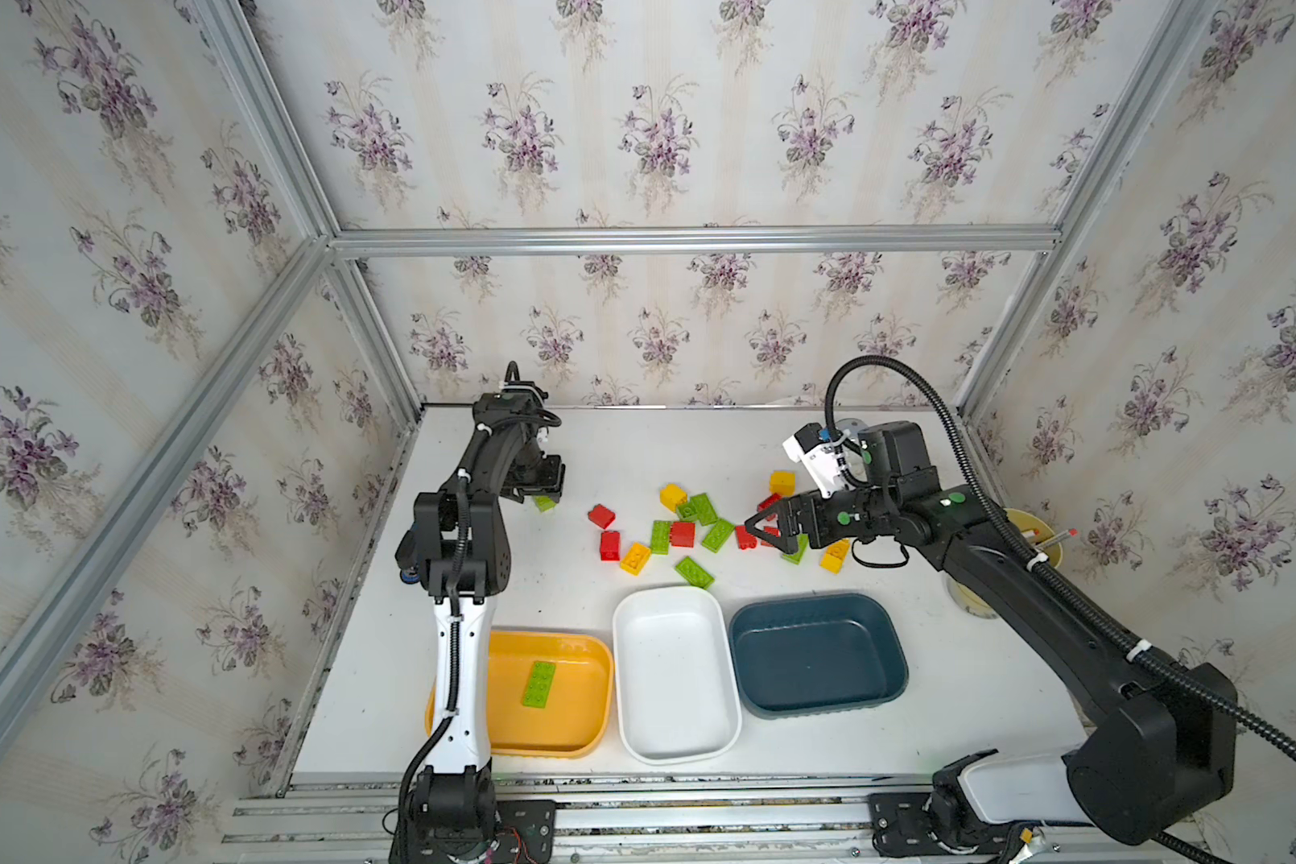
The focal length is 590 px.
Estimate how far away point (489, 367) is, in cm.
121.0
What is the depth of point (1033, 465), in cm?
109.8
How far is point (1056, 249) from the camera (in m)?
0.99
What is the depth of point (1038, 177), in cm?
93.9
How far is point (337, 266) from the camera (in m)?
0.97
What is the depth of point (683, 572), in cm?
98.6
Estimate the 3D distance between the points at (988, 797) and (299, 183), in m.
1.20
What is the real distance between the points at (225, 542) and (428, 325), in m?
0.55
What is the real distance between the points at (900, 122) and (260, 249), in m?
0.95
